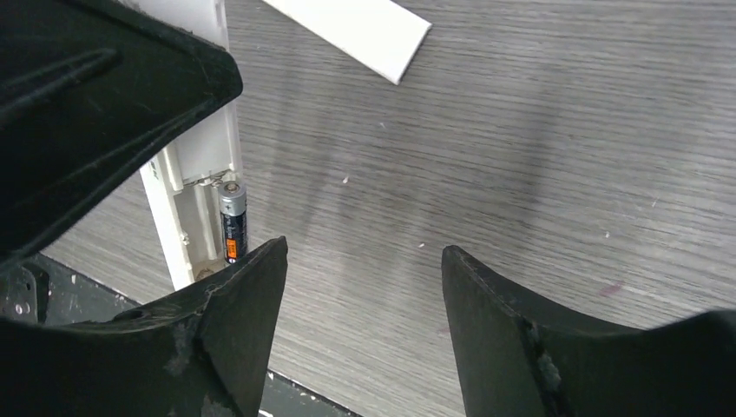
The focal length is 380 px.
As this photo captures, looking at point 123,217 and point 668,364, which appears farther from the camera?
point 123,217

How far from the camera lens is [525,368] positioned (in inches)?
2.69

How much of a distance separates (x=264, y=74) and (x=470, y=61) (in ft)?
0.350

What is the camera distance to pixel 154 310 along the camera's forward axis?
79 millimetres

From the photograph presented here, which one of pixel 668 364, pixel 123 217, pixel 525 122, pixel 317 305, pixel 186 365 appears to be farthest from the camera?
pixel 123 217

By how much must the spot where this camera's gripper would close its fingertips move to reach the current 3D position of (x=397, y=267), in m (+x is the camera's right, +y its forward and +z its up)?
(0.017, 0.036, -0.011)

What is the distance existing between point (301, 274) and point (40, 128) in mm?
145

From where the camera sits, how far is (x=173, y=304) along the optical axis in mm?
84

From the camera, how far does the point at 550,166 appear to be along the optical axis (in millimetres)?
151

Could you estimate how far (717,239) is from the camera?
0.440ft

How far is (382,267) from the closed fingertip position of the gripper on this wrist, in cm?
4.2

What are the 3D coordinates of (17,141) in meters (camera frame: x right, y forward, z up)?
(-0.073, 0.077, 0.014)

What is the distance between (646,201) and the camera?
5.53 inches

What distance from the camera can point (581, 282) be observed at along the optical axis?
6.06 inches

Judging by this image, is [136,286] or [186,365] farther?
[136,286]

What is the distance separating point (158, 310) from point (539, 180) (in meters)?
0.141

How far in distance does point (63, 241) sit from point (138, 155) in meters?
0.278

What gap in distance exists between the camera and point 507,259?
16.4cm

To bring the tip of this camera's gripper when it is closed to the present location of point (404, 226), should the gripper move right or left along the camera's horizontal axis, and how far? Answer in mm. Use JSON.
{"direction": "right", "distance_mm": 20}

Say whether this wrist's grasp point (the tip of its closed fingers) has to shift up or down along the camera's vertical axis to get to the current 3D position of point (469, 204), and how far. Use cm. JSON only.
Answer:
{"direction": "up", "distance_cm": 1.9}

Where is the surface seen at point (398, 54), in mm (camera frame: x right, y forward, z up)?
(13, 166, 69)

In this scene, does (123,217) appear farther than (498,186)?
Yes

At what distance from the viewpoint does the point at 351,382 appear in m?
0.209

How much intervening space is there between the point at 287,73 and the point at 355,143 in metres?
0.052

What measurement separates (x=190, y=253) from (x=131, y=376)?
88 mm

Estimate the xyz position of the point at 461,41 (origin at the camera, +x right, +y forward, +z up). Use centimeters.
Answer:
(3.8, 15.7, 7.1)

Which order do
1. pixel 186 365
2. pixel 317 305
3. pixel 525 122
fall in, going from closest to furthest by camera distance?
pixel 186 365 < pixel 525 122 < pixel 317 305
